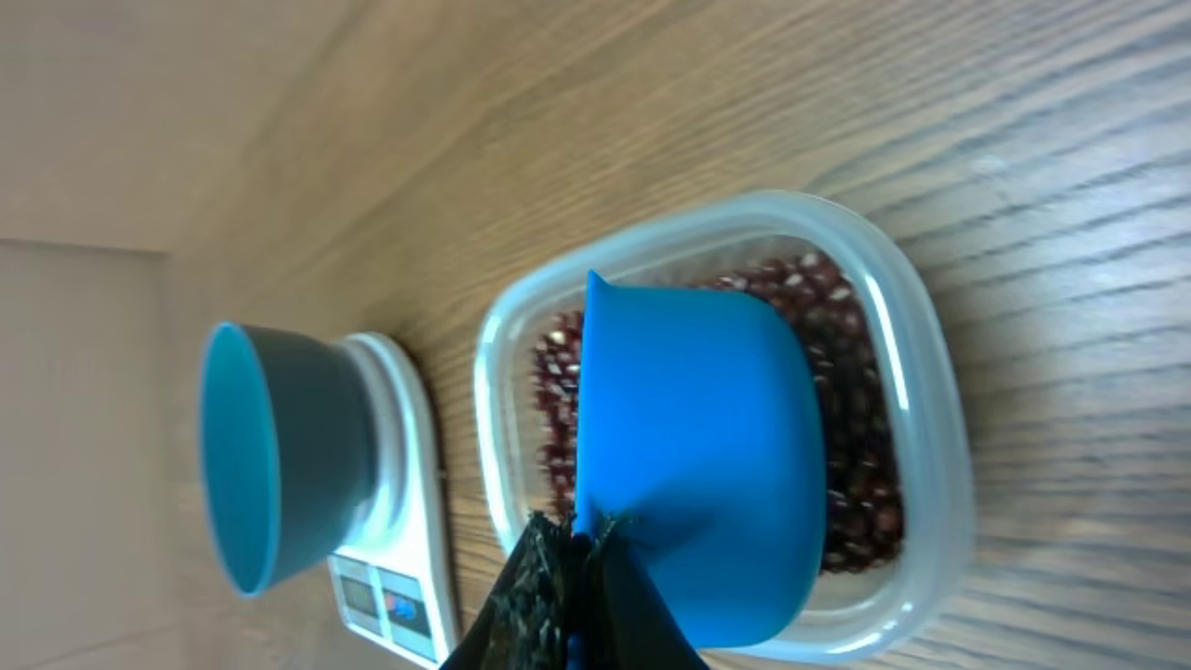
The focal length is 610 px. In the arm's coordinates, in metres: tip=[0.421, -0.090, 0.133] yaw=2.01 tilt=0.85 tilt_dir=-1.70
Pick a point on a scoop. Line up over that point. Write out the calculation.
Scoop: at (700, 434)
Where the gripper would land: (836, 458)
Gap right in the image ~ 0.001 m
Gap up in the image ~ 0.015 m
Image right, in the arm's axes = (cos(yaw), sin(yaw)) = (cos(2.01), sin(2.01)) = (-0.425, 0.905)
Image up, in the arm's axes = (-sin(yaw), cos(yaw)) = (-0.905, -0.425)
Move = gap right * image right + gap up * image up = 0.001 * (-0.425, 0.905) + 0.015 * (-0.905, -0.425) = (-0.014, -0.005) m
New position = tip + move = (0.421, -0.090) + (-0.014, -0.005) = (0.407, -0.095) m
Distance to move = sqrt((-0.014)**2 + (-0.005)**2) = 0.015 m
Lined up already (within 0.02 m)? 0.015 < 0.02, so yes
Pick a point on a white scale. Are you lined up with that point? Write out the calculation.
White scale: at (391, 566)
Where the gripper would land: (836, 458)
Gap right in the image ~ -0.306 m
Gap up in the image ~ -0.124 m
Image right, in the arm's axes = (cos(yaw), sin(yaw)) = (cos(2.01), sin(2.01)) = (-0.425, 0.905)
Image up, in the arm's axes = (-sin(yaw), cos(yaw)) = (-0.905, -0.425)
Move = gap right * image right + gap up * image up = -0.306 * (-0.425, 0.905) + (-0.124) * (-0.905, -0.425) = (0.242, -0.224) m
New position = tip + move = (0.421, -0.090) + (0.242, -0.224) = (0.663, -0.314) m
Distance to move = sqrt(0.242**2 + (-0.224)**2) = 0.330 m
Lined up (within 0.02 m)? 0.330 >= 0.02, so no
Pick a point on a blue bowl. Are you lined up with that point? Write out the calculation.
Blue bowl: at (287, 419)
Where the gripper would land: (836, 458)
Gap right in the image ~ -0.274 m
Gap up in the image ~ -0.014 m, ignoring height (the point only appears above the landing spot because of the viewpoint)
Image right, in the arm's axes = (cos(yaw), sin(yaw)) = (cos(2.01), sin(2.01)) = (-0.425, 0.905)
Image up, in the arm's axes = (-sin(yaw), cos(yaw)) = (-0.905, -0.425)
Move = gap right * image right + gap up * image up = -0.274 * (-0.425, 0.905) + (-0.014) * (-0.905, -0.425) = (0.129, -0.242) m
New position = tip + move = (0.421, -0.090) + (0.129, -0.242) = (0.550, -0.332) m
Distance to move = sqrt(0.129**2 + (-0.242)**2) = 0.274 m
Lined up (within 0.02 m)? 0.274 >= 0.02, so no
